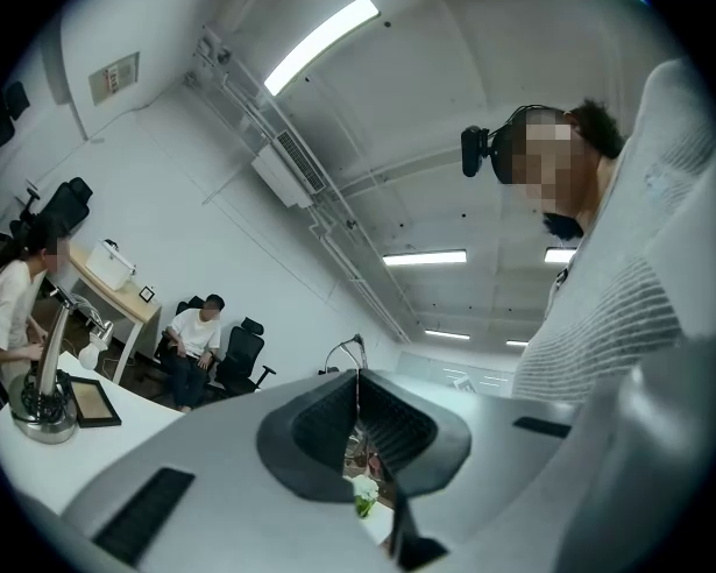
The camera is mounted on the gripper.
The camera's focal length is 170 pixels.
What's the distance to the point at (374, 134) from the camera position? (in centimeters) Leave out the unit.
167.4
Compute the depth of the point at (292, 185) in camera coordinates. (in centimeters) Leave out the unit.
205.5
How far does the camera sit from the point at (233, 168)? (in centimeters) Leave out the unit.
185.4
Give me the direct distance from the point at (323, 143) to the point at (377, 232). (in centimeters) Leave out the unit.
181.6
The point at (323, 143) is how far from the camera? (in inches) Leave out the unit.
77.0
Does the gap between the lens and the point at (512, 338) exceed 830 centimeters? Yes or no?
no
